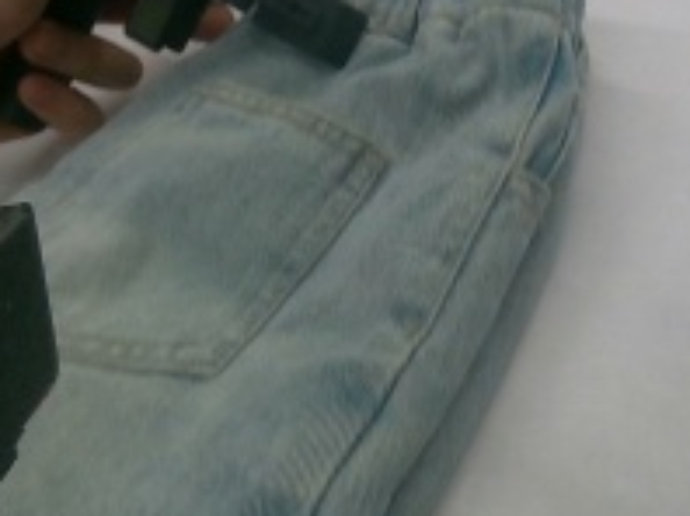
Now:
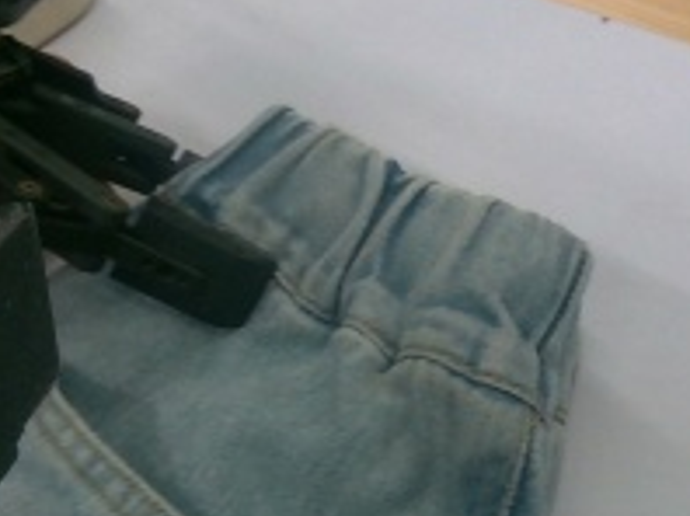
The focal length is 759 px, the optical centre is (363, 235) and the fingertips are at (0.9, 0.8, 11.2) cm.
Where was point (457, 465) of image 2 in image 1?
[514, 55]
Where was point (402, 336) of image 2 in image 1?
[466, 14]
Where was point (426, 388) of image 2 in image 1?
[488, 22]
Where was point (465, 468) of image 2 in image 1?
[520, 54]
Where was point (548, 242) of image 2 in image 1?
out of view
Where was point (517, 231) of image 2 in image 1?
out of view
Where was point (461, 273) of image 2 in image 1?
out of view
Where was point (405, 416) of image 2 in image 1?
[475, 46]
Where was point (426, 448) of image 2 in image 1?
[492, 55]
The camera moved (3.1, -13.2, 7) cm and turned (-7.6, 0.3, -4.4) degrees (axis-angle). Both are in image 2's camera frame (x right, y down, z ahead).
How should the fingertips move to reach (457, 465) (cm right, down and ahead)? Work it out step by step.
Same point in image 1: (514, 55)
Lens distortion: small
Without the rotation = (514, 55) rotated by (7.6, -0.3, 4.4) degrees = (534, -42)
Disparity in y = -42 - 465 = -507 px
Pixels from centre = -42 - 235 = -277 px
Depth = (focal length × move down - pixels from centre × move ahead) / disparity = (759 × (-13.2) - (-277) × 7) / (-507) = (-10018.8 - (-1939)) / (-507) = -8079.8 / (-507) = 15.9 cm
Right of the camera = (x - centre x) × depth / focal length = (457 - 363) × 15.9 / 759 = 2.0 cm
Down from the camera = (y - centre y) × depth / focal length = (465 - 235) × 15.9 / 759 = 4.8 cm
From the fingertips = (right, down, depth) - fingertips = (2.0, 4.8, 15.9) - (0.9, 0.8, 11.2) = (1.1, 4.0, 4.7) cm
Between the fingers? no
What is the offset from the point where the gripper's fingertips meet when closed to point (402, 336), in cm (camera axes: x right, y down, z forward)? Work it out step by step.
Same point in image 1: (466, 14)
Lens distortion: small
Without the rotation = (466, 14) rotated by (7.6, -0.3, 4.4) degrees = (488, -91)
Disparity in y = -91 - 336 = -427 px
Pixels from centre = -91 - 235 = -326 px
Depth = (focal length × move down - pixels from centre × move ahead) / disparity = (759 × (-13.2) - (-326) × 7) / (-427) = (-10018.8 - (-2282)) / (-427) = -7736.8 / (-427) = 18.1 cm
Right of the camera = (x - centre x) × depth / focal length = (402 - 363) × 18.1 / 759 = 0.9 cm
Down from the camera = (y - centre y) × depth / focal length = (336 - 235) × 18.1 / 759 = 2.4 cm
From the fingertips = (right, down, depth) - fingertips = (0.9, 2.4, 18.1) - (0.9, 0.8, 11.2) = (0.0, 1.6, 6.9) cm
Between the fingers? no
